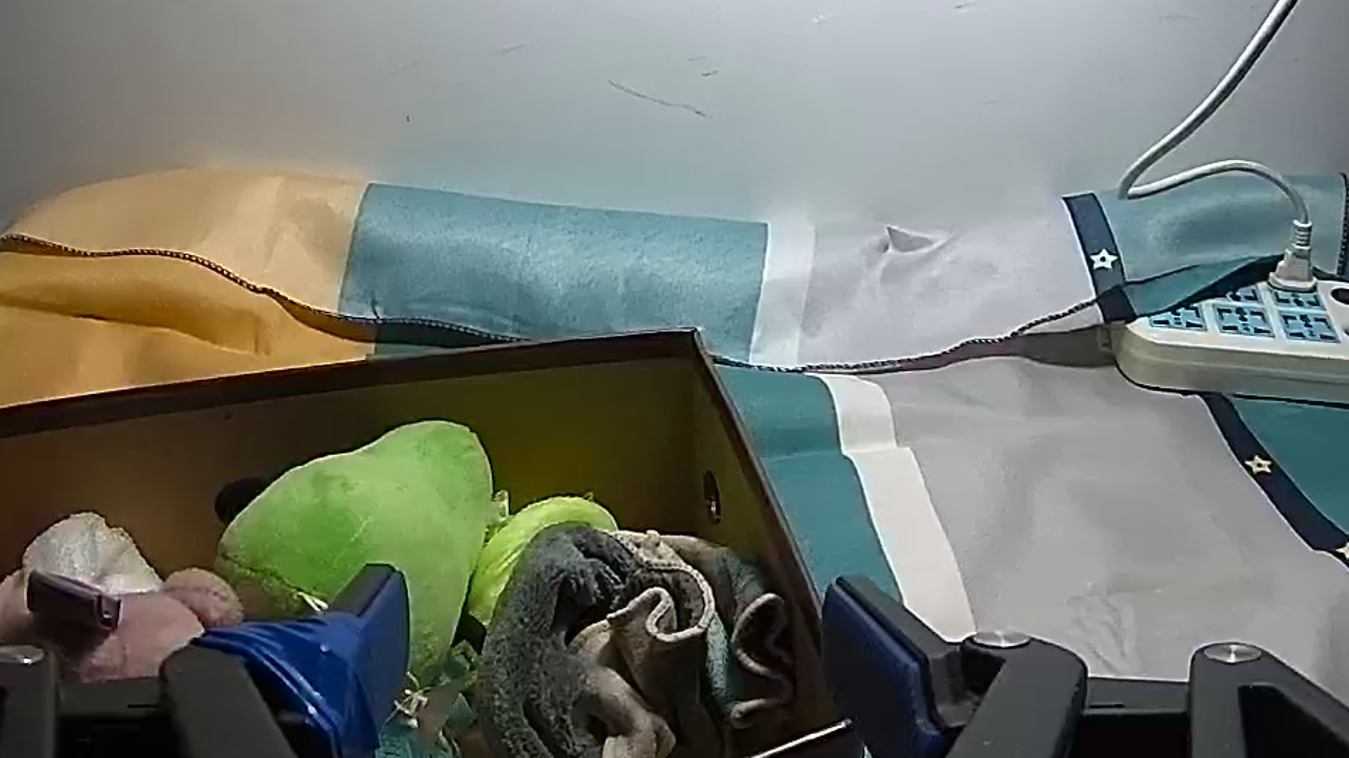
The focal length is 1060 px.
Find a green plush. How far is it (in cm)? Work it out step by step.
Position in the image: (410, 503)
Endpoints: (283, 474), (470, 570)
Apparent span = √((470 − 283)² + (570 − 474)²) = 210 px
Actual span ≈ 6.7 cm
Distance from the camera = focal length × actual span ÷ apparent span = 1060 × 6.7 ÷ 210 = 33.8 cm
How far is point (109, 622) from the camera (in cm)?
21.0
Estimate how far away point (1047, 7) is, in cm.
57.3
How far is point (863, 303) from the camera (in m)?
0.60
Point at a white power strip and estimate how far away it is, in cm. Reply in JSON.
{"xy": [1315, 343], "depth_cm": 49.7}
